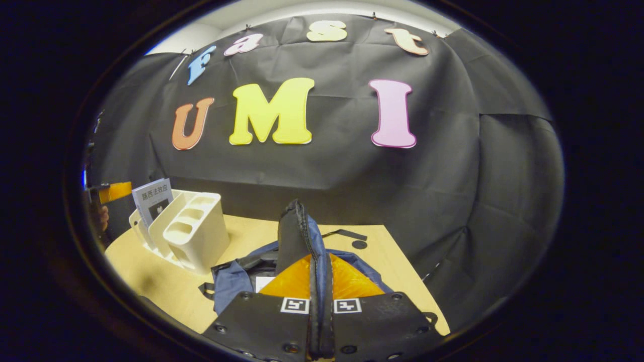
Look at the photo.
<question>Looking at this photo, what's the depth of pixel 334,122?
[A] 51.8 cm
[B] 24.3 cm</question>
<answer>A</answer>
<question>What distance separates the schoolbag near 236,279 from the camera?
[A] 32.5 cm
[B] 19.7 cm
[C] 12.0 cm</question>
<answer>A</answer>
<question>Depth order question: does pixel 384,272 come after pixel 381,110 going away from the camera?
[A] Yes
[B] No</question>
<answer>B</answer>
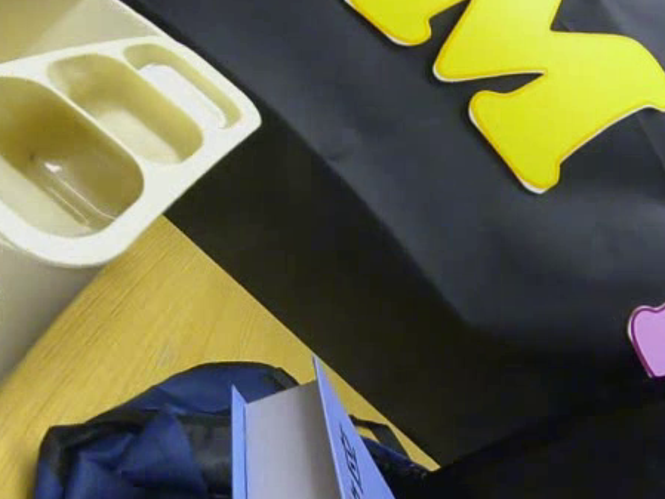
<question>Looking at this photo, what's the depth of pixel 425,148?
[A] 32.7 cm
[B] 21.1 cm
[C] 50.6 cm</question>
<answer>C</answer>
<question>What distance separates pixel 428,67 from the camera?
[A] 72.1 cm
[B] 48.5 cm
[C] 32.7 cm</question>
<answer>B</answer>
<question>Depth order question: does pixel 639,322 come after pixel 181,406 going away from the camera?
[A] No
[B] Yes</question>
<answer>B</answer>
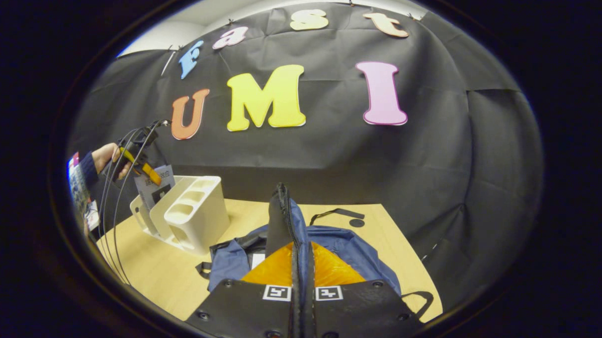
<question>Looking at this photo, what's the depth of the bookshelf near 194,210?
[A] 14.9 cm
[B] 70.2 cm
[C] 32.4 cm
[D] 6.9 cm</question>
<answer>C</answer>
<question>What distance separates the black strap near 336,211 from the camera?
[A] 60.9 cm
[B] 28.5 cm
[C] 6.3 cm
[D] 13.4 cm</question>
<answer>A</answer>
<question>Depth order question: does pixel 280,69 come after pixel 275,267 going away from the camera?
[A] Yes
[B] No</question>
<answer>A</answer>
